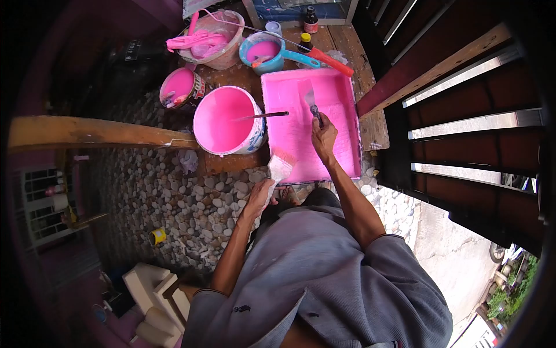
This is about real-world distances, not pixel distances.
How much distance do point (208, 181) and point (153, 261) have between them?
1.508m

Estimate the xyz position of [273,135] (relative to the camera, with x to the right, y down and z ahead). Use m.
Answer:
(-0.017, -0.130, 0.542)

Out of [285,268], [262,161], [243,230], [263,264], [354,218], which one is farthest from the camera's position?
[262,161]

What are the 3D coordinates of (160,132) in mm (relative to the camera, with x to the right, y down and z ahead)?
(-302, -116, 369)

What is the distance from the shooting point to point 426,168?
4.212ft

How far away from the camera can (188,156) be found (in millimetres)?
579

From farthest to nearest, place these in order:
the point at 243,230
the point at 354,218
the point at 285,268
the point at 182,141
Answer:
1. the point at 182,141
2. the point at 243,230
3. the point at 354,218
4. the point at 285,268

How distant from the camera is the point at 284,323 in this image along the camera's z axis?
149 millimetres

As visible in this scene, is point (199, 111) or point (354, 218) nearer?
point (354, 218)

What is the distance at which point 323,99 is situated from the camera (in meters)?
0.523

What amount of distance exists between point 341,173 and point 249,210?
237 mm

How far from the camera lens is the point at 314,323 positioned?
0.472 feet

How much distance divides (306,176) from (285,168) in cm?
7.1

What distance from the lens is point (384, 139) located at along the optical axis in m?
0.542

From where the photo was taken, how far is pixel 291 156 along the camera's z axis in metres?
0.525

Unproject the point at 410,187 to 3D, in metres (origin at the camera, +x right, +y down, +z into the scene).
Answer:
(0.752, 0.053, 0.815)

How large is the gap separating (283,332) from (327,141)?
40.8 centimetres

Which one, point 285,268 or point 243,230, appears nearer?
point 285,268

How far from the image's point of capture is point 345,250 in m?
0.303

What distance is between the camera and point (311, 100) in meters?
0.486

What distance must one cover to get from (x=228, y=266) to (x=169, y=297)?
1.359 metres

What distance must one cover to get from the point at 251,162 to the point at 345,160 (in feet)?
1.026

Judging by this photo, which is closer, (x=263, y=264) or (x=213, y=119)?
(x=263, y=264)
